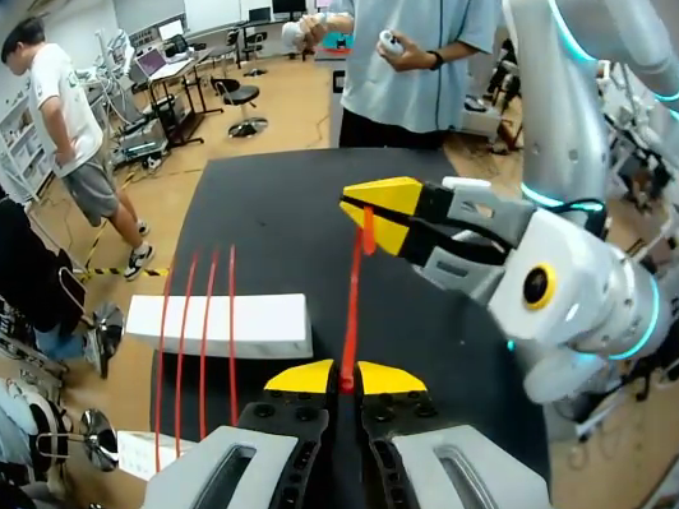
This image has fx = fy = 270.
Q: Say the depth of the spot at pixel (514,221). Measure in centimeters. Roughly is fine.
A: 15 centimetres
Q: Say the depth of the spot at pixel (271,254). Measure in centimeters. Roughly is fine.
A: 51 centimetres
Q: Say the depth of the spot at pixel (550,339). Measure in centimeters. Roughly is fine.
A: 12 centimetres
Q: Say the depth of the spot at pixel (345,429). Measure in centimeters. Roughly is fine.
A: 34 centimetres
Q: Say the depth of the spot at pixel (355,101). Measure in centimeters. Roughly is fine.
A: 72 centimetres
